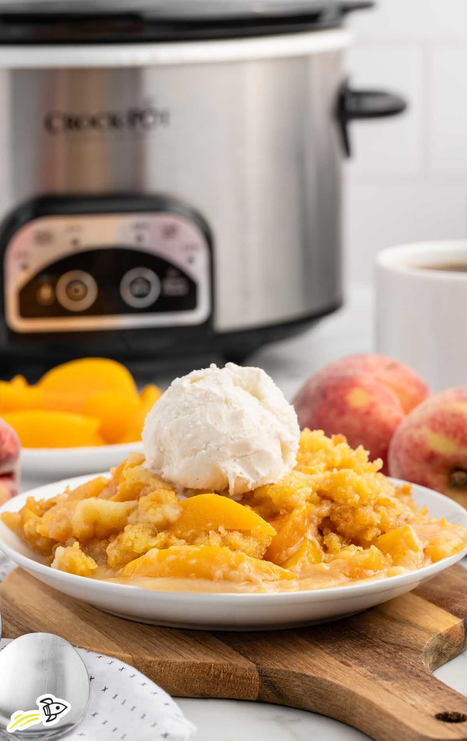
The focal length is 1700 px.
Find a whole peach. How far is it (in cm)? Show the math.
Location: (385, 375)
Edge pixels: (330, 363), (429, 393)
Size in the image = √((429 − 330)² + (393 − 363)²) = 103 px
Physical size ≈ 5.1 cm
Depth = focal length × physical size ÷ size in the image = 1700 × 5.1 ÷ 103 = 84.2 cm
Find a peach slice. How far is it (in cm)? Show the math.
Location: (204, 564)
Edge pixels: (124, 566), (295, 575)
Size in the image = √((295 − 124)² + (575 − 566)²) = 171 px
Physical size ≈ 6.4 cm
Depth = focal length × physical size ÷ size in the image = 1700 × 6.4 ÷ 171 = 63.6 cm
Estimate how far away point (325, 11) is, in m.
0.962
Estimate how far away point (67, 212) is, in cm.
93.1
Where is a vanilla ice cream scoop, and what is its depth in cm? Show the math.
Location: (222, 431)
Edge pixels: (141, 436), (297, 427)
Size in the image = √((297 − 141)² + (436 − 427)²) = 156 px
Physical size ≈ 6.2 cm
Depth = focal length × physical size ÷ size in the image = 1700 × 6.2 ÷ 156 = 67.6 cm
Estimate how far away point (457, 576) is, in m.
0.704
